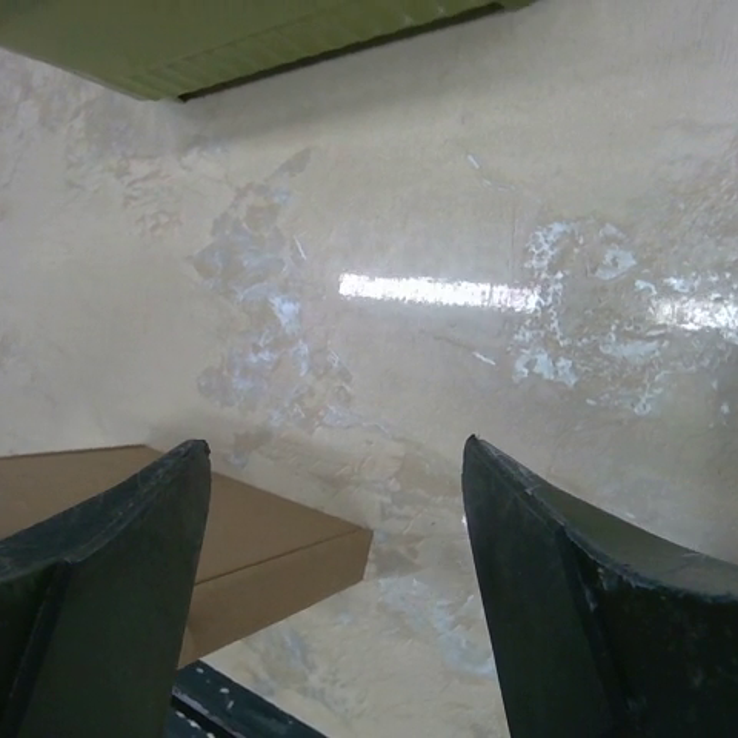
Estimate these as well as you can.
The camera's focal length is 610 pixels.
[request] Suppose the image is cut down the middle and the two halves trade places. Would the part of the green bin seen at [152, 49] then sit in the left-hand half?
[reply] no
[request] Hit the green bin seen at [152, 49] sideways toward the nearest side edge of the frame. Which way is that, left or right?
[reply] left
